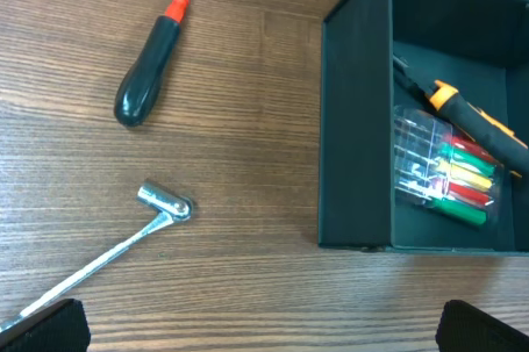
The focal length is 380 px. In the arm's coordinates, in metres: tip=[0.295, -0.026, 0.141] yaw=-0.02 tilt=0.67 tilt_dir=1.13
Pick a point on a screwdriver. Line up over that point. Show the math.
Screwdriver: at (137, 95)
Where the gripper would land: (189, 270)
Error right in the picture: about -0.037 m
Error up in the picture: about 0.105 m
Picture right, in the arm's axes = (cos(yaw), sin(yaw)) = (cos(-0.02), sin(-0.02)) = (1.000, -0.020)
Picture up, in the arm's axes = (-sin(yaw), cos(yaw)) = (0.020, 1.000)
Move = error right * picture right + error up * picture up = -0.037 * (1.000, -0.020) + 0.105 * (0.020, 1.000) = (-0.035, 0.106) m
Goal = tip + move = (0.295, -0.026) + (-0.035, 0.106) = (0.260, 0.080) m
Distance to move = sqrt((-0.035)^2 + 0.106^2) = 0.112 m
Lined up before the move (within 0.02 m)? 0.112 >= 0.02, so no
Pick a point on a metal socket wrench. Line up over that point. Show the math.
Metal socket wrench: at (173, 206)
Where the gripper would land: (189, 270)
Error right in the picture: about -0.013 m
Error up in the picture: about 0.040 m
Picture right, in the arm's axes = (cos(yaw), sin(yaw)) = (cos(-0.02), sin(-0.02)) = (1.000, -0.020)
Picture up, in the arm's axes = (-sin(yaw), cos(yaw)) = (0.020, 1.000)
Move = error right * picture right + error up * picture up = -0.013 * (1.000, -0.020) + 0.040 * (0.020, 1.000) = (-0.012, 0.040) m
Goal = tip + move = (0.295, -0.026) + (-0.012, 0.040) = (0.283, 0.014) m
Distance to move = sqrt((-0.012)^2 + 0.040^2) = 0.042 m
Lined up before the move (within 0.02 m)? 0.042 >= 0.02, so no
